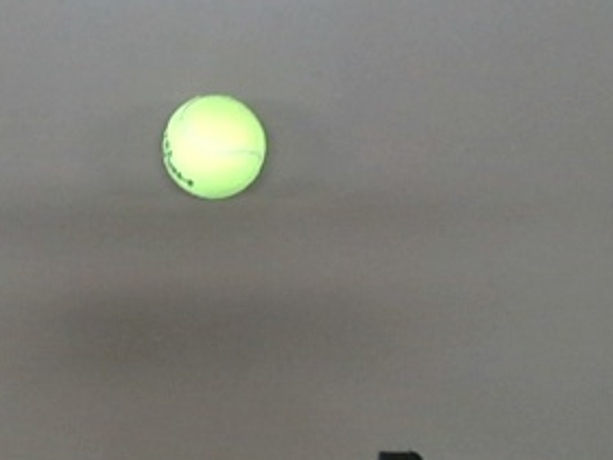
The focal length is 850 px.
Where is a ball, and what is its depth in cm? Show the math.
Location: (214, 149)
Edge pixels: (162, 147), (267, 147)
Size in the image = 267 - 162 = 105 px
Physical size ≈ 6.5 cm
Depth = focal length × physical size / size in the image = 850 × 6.5 / 105 = 52.6 cm
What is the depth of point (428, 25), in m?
0.554
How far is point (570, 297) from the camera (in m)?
0.579
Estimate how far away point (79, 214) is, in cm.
58.3
